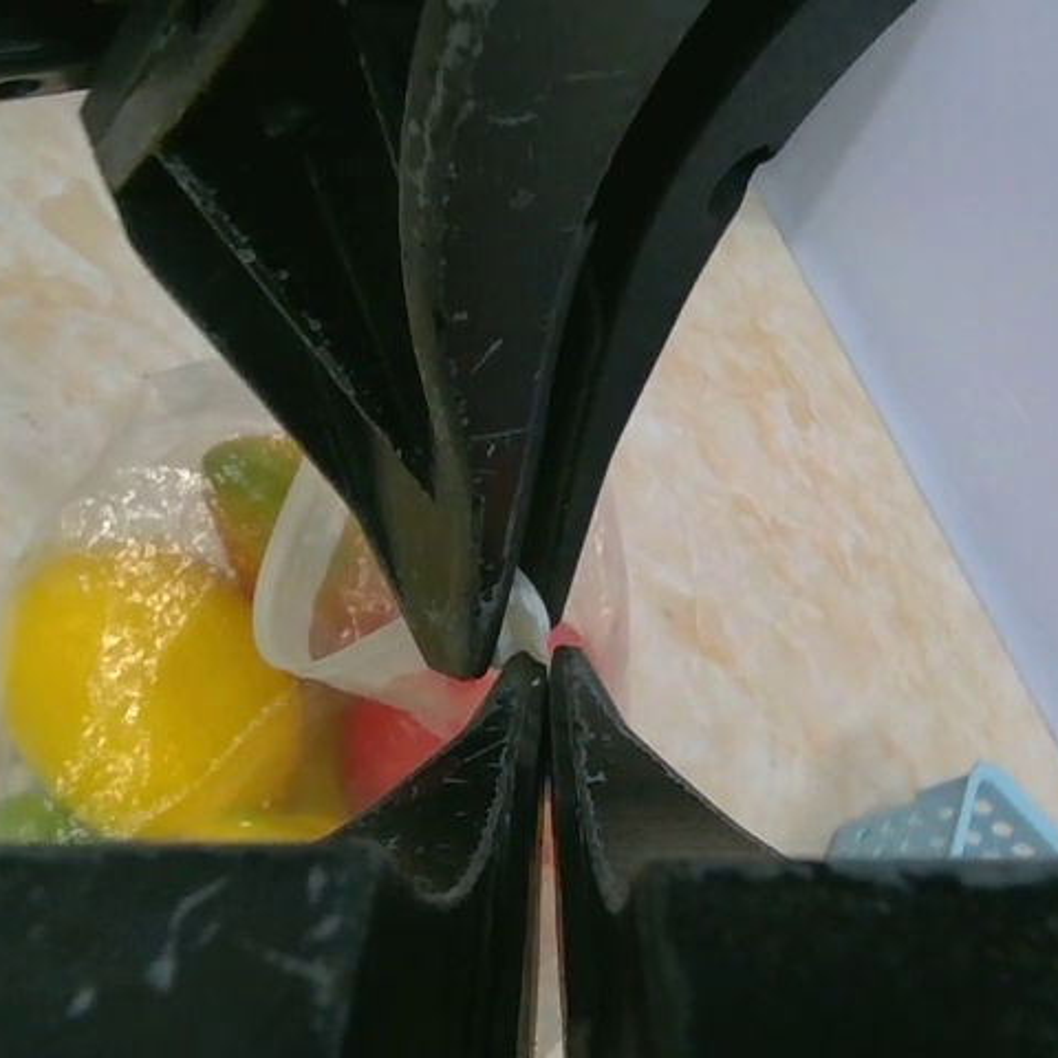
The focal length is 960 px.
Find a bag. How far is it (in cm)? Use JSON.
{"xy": [225, 699], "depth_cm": 22.0}
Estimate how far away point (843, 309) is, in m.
0.68
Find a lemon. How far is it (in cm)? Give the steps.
Pixel: (148, 704)
Endpoints: (3, 701), (291, 679)
Span in the image = √((291 - 3)² + (701 - 679)²) = 289 px
Actual span ≈ 6.4 cm
Depth = focal length × actual span / span in the image = 960 × 6.4 / 289 = 21.3 cm
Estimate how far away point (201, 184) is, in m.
0.10
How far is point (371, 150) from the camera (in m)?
0.09
